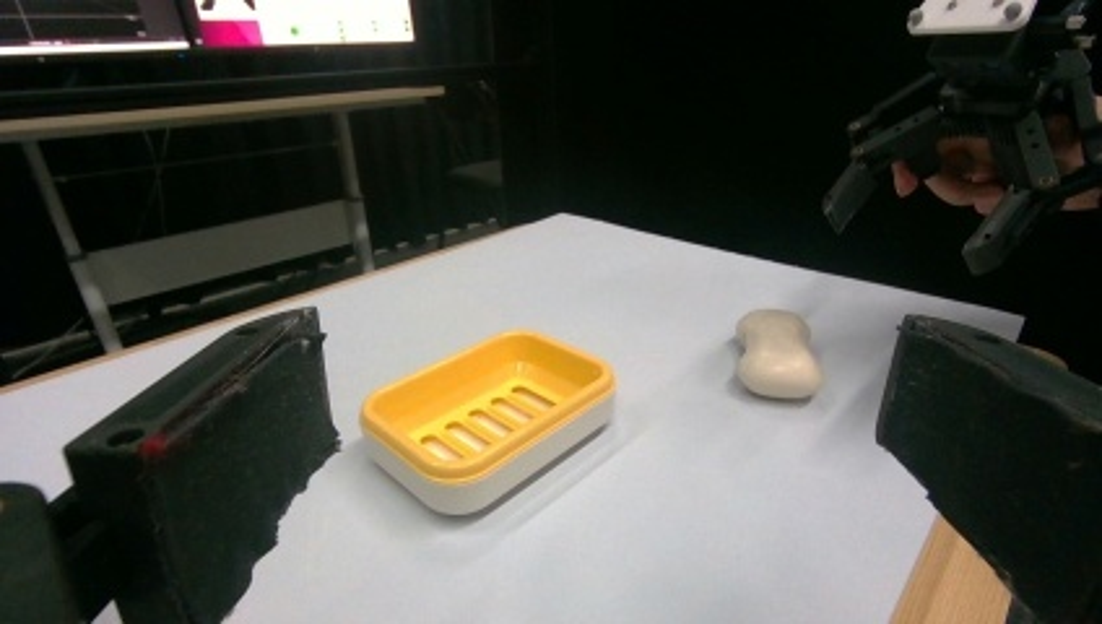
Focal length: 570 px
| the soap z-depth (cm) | 35.5 |
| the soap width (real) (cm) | 4.6 |
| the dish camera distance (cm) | 33.8 |
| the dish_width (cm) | 13.5 |
